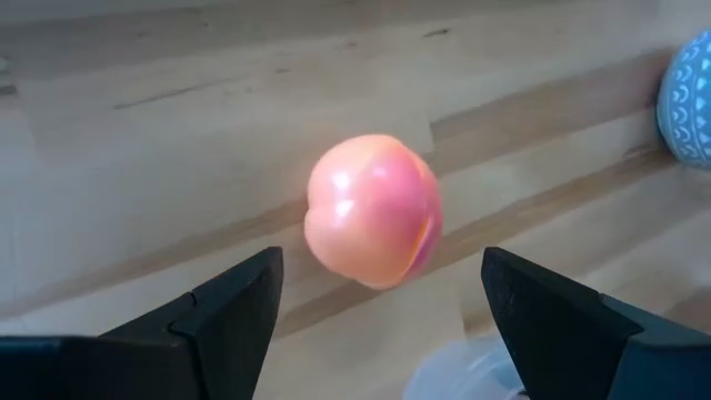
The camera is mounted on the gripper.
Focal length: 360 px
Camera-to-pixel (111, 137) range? 120 mm
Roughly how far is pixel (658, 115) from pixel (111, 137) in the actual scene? 301 mm
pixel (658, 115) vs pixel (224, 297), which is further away pixel (658, 115)
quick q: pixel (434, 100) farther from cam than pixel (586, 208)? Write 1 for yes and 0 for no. 0
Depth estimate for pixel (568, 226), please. 208 mm
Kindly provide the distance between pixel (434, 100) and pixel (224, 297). 133 mm
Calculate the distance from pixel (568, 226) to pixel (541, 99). 74 mm
